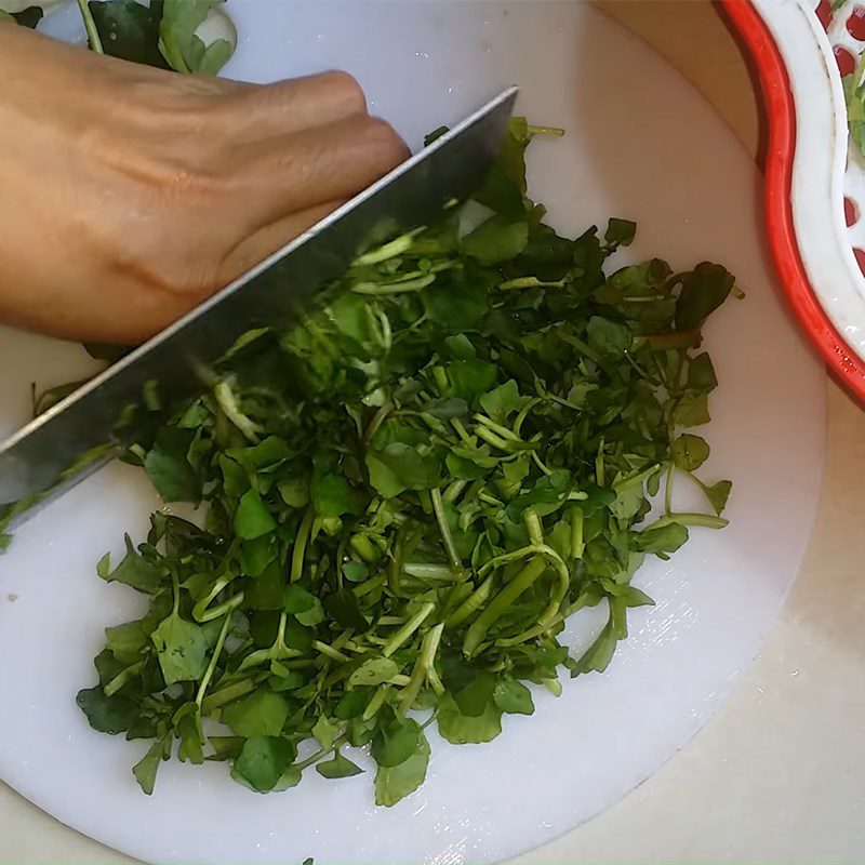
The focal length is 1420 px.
width of the green leaf at (181,649)?

~1.7 centimetres.

From this vantage point, how far off is the green leaf at (181,649)?

~49.7 centimetres.

How long is the green leaf at (181,649) at its longest point?

~2.4 centimetres.

